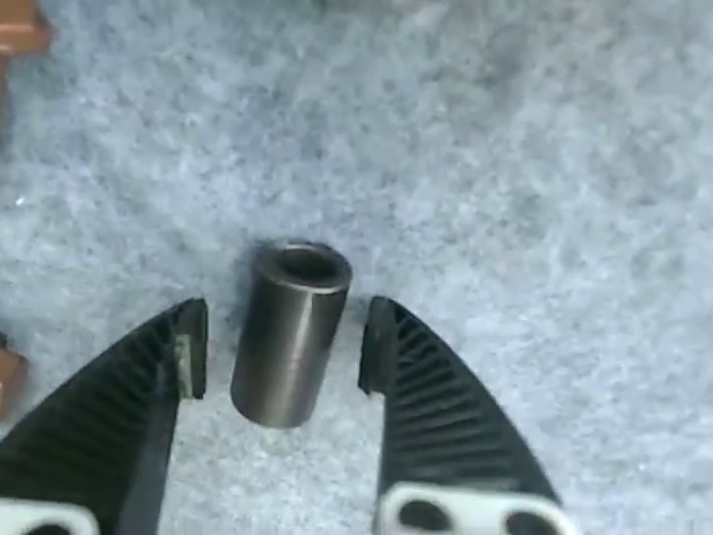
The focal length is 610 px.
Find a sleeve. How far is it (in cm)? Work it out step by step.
Pixel: (290, 335)
Opposite edges: (270, 427), (307, 241)
Size in the image = √((307 - 270)² + (427 - 241)²) = 190 px
Physical size ≈ 3.5 cm
Depth = focal length · physical size / size in the image = 610 · 3.5 / 190 = 11.2 cm
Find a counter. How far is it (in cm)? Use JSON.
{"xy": [523, 88], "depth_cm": 10.4}
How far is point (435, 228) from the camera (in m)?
0.115
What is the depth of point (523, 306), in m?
0.122
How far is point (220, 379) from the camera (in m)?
0.133
